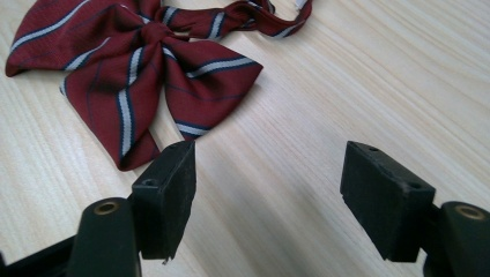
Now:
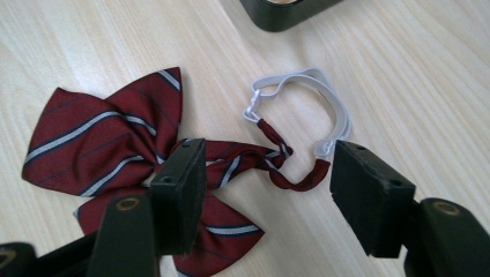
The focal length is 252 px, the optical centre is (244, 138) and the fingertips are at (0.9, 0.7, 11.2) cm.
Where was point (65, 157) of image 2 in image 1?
[50, 41]
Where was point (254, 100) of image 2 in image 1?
out of view
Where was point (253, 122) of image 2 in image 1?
out of view
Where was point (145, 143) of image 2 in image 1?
[129, 9]
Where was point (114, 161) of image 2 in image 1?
[100, 36]
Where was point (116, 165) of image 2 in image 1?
[102, 40]
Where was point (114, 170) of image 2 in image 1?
[101, 44]
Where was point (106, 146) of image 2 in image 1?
[91, 19]
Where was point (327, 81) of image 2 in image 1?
out of view
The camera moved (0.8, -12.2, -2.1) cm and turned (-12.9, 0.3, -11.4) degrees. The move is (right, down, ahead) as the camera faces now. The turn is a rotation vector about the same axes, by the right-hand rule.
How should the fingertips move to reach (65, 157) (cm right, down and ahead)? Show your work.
Same point in image 1: (50, 41)
Lens distortion: small
With the camera's turn undone = (50, 41) rotated by (12.9, -0.3, 11.4) degrees = (52, -77)
Disparity in y = -77 - 157 = -234 px
Pixels from centre = -77 - 138 = -215 px
Depth = (focal length * move down - pixels from centre * move ahead) / disparity = (252 * (-12.2) - (-215) * (-2.1)) / (-234) = (-3074.4 - 451.5) / (-234) = -3525.9 / (-234) = 15.1 cm
Right of the camera ≈ -10.9 cm
Down from the camera ≈ 1.2 cm
From the fingertips = (right, down, depth) - fingertips = (-10.9, 1.2, 15.1) - (0.9, 0.7, 11.2) = (-11.8, 0.5, 3.9) cm
Between the fingers? no
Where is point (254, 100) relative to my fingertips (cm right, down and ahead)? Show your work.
Same point in image 1: out of view, so can't triangulate
Depth ≈ 15.7 cm
Right of the camera = (x - centre x) * depth / focal length = (254 - 244) * 15.7 / 252 = 0.6 cm
Down from the camera = (y - centre y) * depth / focal length = (100 - 138) * 15.7 / 252 = -2.4 cm
From the fingertips = (right, down, depth) - fingertips = (0.6, -2.4, 15.7) - (0.9, 0.7, 11.2) = (-0.3, -3.1, 4.5) cm
Between the fingers? no
